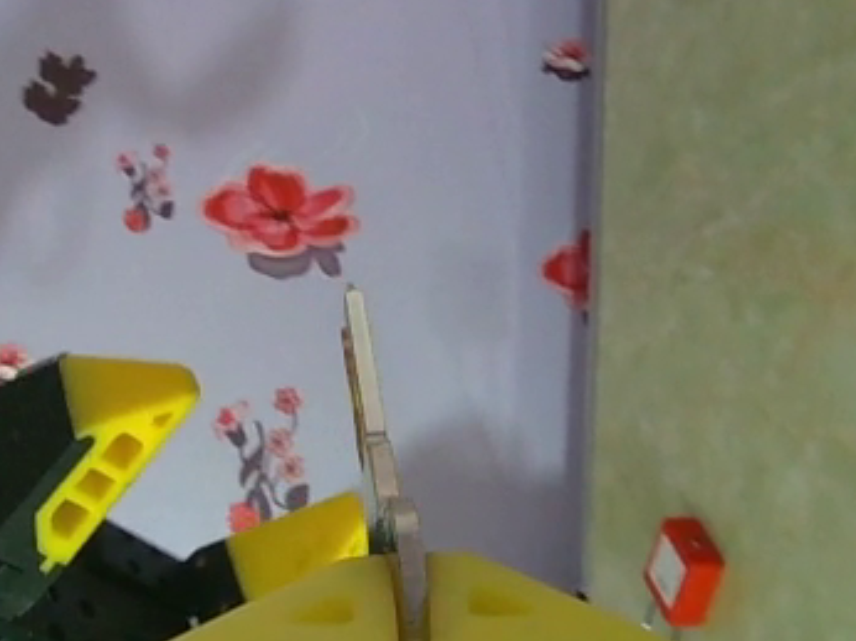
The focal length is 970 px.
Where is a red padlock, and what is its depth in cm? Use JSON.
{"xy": [681, 572], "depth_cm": 51.6}
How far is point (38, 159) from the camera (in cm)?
71.4
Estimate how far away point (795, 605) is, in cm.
45.3
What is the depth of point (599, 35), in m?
0.795
